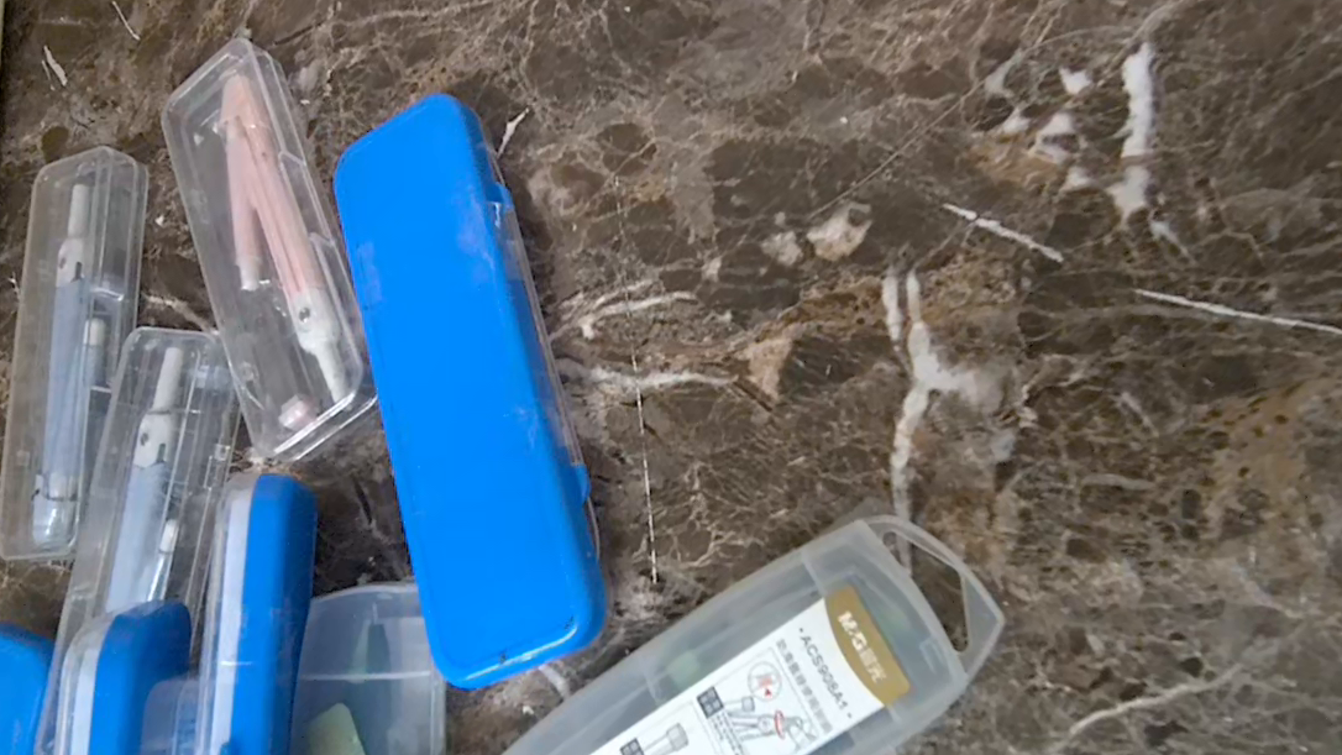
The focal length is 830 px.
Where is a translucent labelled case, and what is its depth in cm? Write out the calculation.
Location: (78, 291)
Edge pixels: (50, 558), (92, 149)
Apparent size = √((92 - 50)² + (558 - 149)²) = 411 px
True size ≈ 14.0 cm
Depth = focal length × true size / apparent size = 830 × 14.0 / 411 = 28.3 cm
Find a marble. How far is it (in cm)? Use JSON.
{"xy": [1173, 105], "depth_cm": 18.9}
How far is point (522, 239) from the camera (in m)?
0.24
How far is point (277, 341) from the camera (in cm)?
26.4
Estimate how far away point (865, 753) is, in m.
0.17
